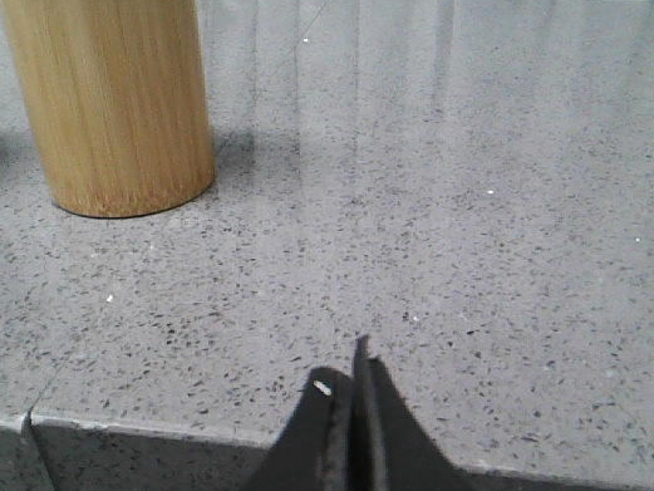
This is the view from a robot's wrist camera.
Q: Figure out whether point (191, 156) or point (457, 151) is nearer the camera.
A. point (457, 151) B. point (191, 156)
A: B. point (191, 156)
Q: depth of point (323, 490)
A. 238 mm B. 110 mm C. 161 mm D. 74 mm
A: D. 74 mm
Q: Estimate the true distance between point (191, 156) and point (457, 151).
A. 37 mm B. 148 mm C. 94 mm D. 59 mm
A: B. 148 mm
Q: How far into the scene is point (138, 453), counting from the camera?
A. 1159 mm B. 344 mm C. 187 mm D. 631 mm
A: C. 187 mm
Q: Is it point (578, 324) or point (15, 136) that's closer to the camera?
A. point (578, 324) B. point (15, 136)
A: A. point (578, 324)
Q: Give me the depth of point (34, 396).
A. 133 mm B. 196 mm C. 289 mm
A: B. 196 mm
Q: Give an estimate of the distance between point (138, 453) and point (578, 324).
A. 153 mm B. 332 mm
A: A. 153 mm
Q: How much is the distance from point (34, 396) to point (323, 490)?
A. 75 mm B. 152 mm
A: B. 152 mm
